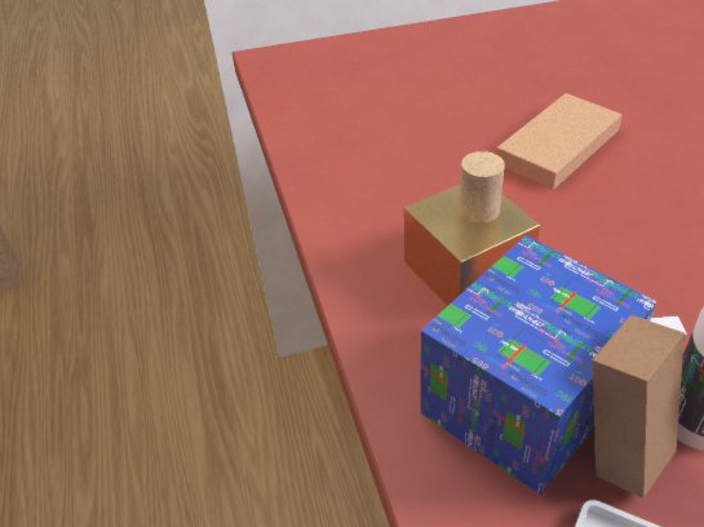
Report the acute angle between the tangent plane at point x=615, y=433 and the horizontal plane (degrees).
approx. 90°

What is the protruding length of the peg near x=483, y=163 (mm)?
approx. 45 mm

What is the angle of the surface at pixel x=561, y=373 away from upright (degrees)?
approx. 90°

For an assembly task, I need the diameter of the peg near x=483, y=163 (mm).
approx. 33 mm

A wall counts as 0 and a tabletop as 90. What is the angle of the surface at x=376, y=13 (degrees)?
approx. 0°

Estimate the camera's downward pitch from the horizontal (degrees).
approx. 43°

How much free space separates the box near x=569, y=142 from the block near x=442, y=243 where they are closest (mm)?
approx. 93 mm

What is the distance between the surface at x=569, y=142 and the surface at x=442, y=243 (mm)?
approx. 237 mm

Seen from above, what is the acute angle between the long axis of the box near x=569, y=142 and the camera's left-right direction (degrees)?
approx. 48°

